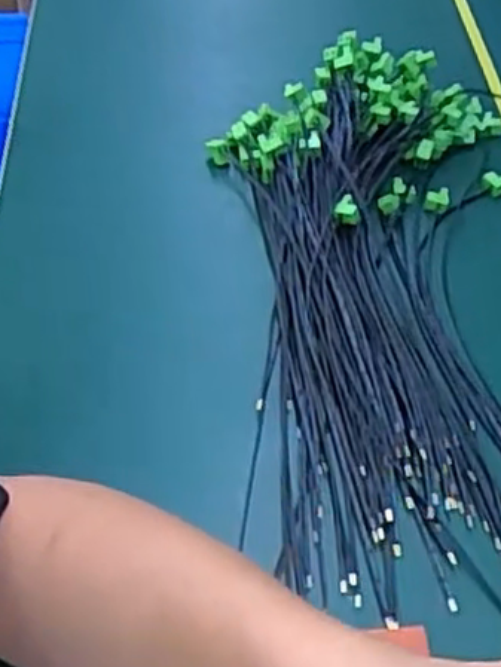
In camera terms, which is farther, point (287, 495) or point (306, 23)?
point (306, 23)

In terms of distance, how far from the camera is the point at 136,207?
723 millimetres

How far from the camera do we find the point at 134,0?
2.698ft

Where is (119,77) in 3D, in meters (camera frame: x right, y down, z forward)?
(-0.105, -0.206, 0.770)

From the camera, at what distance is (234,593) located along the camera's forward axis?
0.334m

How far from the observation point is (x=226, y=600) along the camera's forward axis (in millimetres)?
331

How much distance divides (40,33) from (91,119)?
89mm

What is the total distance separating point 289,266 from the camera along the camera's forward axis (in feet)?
2.063

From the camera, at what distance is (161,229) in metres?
0.718

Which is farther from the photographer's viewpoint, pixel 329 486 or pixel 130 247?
pixel 130 247

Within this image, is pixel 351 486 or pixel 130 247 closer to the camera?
pixel 351 486

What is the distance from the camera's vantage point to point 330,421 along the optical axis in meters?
0.558

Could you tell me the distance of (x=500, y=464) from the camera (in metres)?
0.545

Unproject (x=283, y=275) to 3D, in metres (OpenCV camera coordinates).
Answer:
(0.021, -0.038, 0.627)

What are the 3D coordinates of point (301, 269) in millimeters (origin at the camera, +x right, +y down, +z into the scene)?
(33, -42, 626)

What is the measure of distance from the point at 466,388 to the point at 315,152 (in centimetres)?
21.0

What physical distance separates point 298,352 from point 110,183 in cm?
22.6

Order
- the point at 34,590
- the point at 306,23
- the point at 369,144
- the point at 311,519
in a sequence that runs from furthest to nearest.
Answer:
the point at 306,23 > the point at 369,144 > the point at 311,519 > the point at 34,590

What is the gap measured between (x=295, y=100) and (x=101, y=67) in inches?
6.61

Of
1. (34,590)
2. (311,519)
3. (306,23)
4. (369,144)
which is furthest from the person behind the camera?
(306,23)

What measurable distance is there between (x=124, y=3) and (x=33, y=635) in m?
0.583

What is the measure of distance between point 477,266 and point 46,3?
0.411 meters

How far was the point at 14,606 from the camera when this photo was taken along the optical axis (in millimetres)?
391
